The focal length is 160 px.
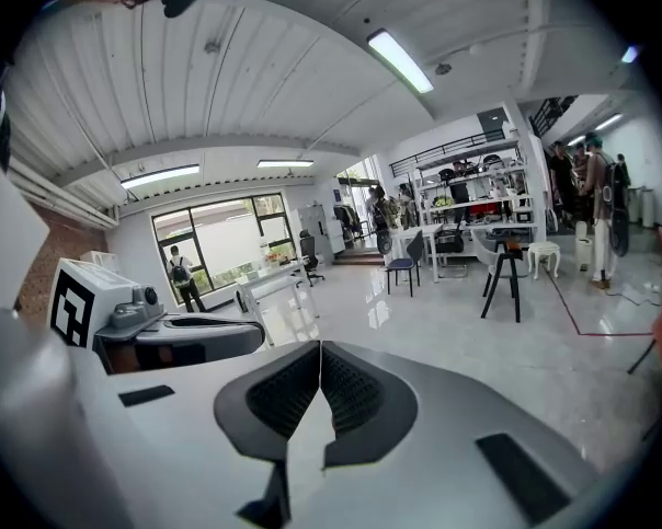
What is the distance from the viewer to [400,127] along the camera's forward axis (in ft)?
8.97

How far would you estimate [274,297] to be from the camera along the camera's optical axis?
3383mm

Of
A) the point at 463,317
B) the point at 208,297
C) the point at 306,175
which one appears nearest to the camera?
the point at 463,317

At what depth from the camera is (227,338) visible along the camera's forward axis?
111mm

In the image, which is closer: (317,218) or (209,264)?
(209,264)

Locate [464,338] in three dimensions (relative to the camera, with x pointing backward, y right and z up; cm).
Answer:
(-111.5, 112.0, -62.4)

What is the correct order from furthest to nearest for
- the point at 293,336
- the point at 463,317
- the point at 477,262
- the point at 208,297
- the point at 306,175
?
the point at 306,175 > the point at 208,297 > the point at 477,262 > the point at 293,336 > the point at 463,317

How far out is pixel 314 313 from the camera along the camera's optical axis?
218.0 cm

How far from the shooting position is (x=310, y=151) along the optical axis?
2.83 meters

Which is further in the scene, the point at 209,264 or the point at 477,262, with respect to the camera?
the point at 209,264

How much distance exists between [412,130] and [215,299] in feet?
19.07

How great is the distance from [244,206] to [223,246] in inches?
49.96

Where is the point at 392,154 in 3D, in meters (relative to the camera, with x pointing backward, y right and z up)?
(-5.174, 2.283, 3.964)

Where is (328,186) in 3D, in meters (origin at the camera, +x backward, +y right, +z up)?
(-5.304, -0.079, 2.650)

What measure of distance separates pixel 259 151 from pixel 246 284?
2628 millimetres

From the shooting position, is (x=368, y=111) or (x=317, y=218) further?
(x=317, y=218)

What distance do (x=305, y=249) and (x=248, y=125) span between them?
2.60 meters

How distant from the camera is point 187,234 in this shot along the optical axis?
3.15m

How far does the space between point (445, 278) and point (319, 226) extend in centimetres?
358.1

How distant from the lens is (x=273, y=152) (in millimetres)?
2828

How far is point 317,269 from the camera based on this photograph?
15.358 feet

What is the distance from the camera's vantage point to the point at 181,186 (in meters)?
2.59

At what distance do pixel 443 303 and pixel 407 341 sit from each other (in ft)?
2.40
